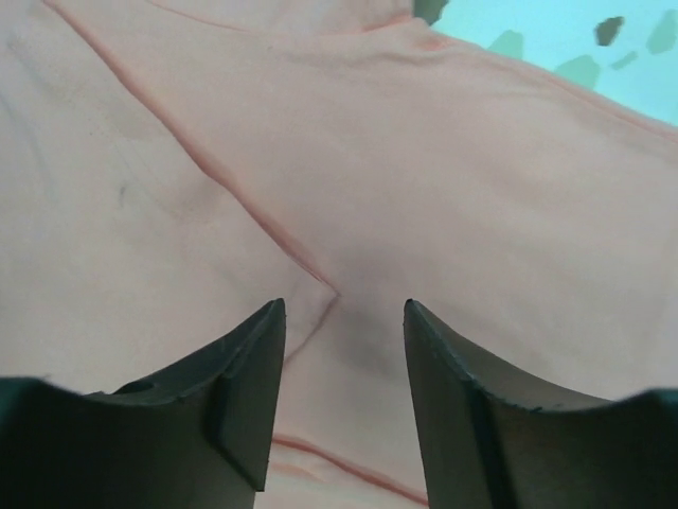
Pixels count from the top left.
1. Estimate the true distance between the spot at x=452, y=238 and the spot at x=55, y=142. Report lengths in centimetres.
About 18.7 cm.
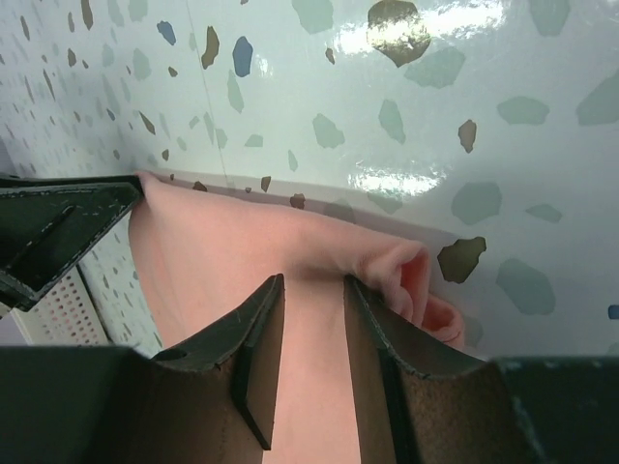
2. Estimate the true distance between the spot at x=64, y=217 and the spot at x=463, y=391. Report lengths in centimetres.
About 24.0 cm.
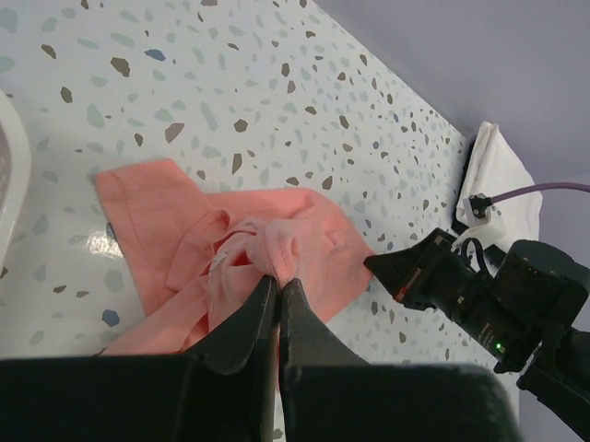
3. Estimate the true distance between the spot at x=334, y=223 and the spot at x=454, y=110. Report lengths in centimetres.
About 41.7 cm.
